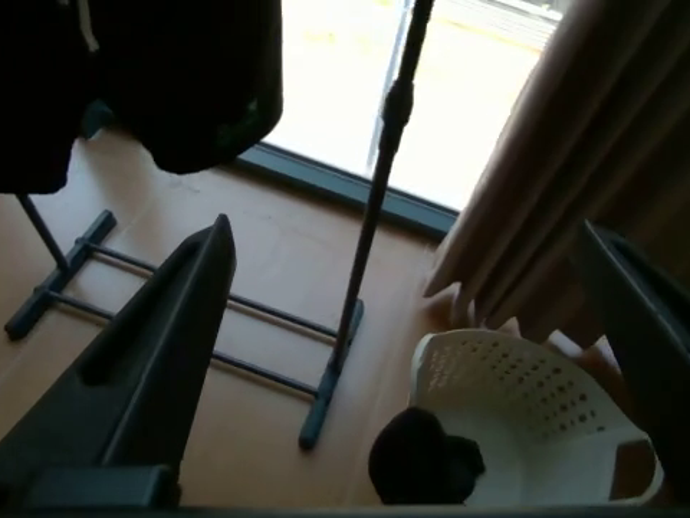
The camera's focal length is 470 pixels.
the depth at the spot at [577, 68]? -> The spot at [577, 68] sits 699 mm from the camera.
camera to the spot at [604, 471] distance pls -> Relative to the camera, the spot at [604, 471] sits at a depth of 815 mm.
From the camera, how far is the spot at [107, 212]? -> In this image, the depth of the spot at [107, 212] is roughly 1289 mm.
